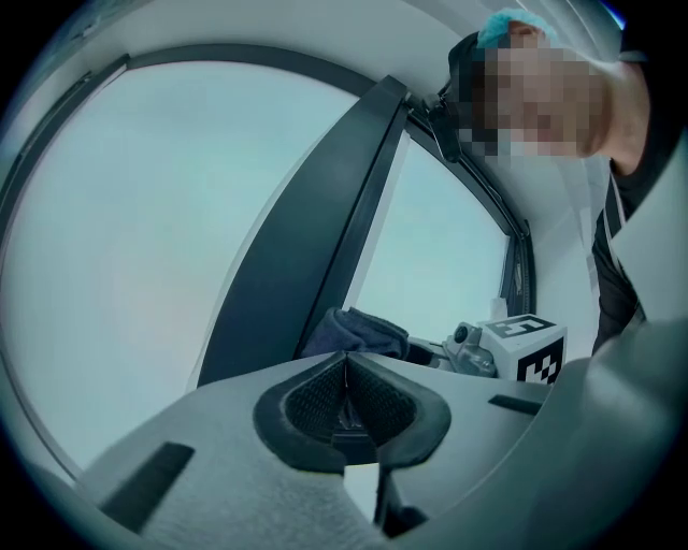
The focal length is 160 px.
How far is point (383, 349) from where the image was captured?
0.122 meters

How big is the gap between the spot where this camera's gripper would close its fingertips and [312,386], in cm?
4.8

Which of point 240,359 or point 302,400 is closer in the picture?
point 302,400

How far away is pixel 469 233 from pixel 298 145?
65.0 cm

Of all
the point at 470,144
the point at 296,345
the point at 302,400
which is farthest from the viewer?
the point at 470,144

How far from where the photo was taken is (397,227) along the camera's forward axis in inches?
16.89

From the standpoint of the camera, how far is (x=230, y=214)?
0.292 meters

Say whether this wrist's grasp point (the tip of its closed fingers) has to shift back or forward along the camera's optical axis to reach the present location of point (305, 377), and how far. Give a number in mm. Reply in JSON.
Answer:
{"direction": "back", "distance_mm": 40}

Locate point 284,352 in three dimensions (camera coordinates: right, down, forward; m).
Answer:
(-0.060, 0.080, 0.148)

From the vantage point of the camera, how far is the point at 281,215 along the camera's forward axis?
15.9 centimetres

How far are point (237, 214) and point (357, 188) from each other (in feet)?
0.867

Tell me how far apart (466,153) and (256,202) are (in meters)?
0.648

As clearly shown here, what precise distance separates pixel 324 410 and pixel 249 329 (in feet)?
0.340

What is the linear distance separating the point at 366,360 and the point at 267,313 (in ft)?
0.342

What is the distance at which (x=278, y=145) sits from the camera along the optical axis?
1.075 ft

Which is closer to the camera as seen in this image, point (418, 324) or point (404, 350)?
point (404, 350)

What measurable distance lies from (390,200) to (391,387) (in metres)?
0.457

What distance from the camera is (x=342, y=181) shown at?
0.190m

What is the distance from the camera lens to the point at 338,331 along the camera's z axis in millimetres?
131

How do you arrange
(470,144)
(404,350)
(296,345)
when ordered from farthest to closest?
(470,144), (296,345), (404,350)

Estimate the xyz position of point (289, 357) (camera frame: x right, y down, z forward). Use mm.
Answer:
(-55, 85, 149)

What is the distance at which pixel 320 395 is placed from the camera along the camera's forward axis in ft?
0.242

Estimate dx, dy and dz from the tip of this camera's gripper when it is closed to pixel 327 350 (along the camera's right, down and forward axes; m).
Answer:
(-0.023, 0.013, 0.022)

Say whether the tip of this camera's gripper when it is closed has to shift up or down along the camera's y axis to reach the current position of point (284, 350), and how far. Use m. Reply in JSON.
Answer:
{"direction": "down", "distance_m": 0.024}

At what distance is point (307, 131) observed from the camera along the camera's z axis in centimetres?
35.3

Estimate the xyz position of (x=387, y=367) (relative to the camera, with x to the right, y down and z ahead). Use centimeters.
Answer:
(2.3, 5.1, 7.9)

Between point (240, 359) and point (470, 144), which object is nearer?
point (240, 359)
